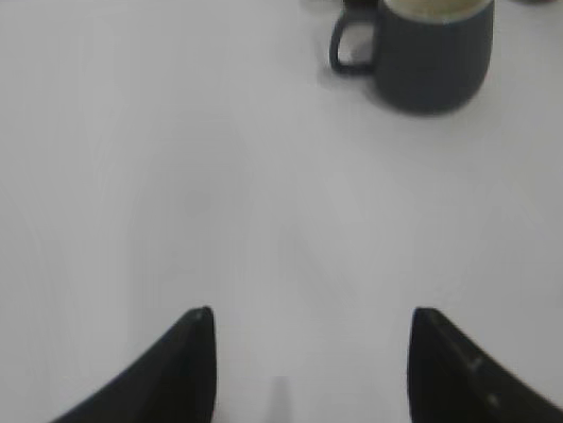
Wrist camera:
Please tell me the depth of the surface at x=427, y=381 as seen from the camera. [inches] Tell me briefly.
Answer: 4.0 inches or so.
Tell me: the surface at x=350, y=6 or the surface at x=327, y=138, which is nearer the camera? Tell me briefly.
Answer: Closer: the surface at x=327, y=138
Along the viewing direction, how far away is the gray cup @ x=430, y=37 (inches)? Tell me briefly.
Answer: About 13.8 inches.
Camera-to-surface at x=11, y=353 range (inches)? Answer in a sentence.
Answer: It's 12.6 inches away.
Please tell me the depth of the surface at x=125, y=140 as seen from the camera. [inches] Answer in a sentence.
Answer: Its depth is about 16.7 inches.
